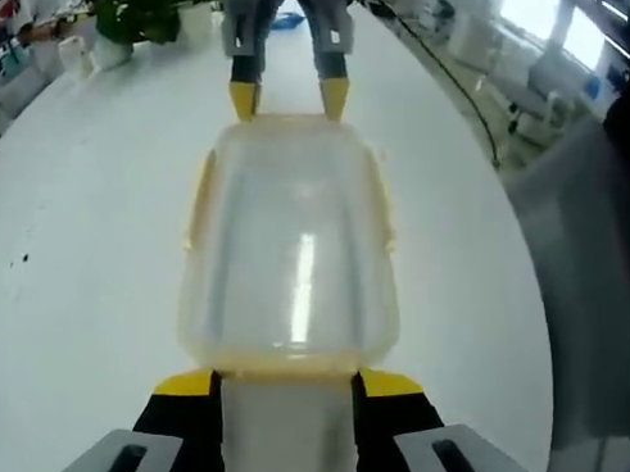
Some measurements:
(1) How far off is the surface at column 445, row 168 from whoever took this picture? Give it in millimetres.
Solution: ~291 mm
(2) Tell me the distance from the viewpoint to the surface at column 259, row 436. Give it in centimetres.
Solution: ~14.0 cm
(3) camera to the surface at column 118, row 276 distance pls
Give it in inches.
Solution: ~7.5 in
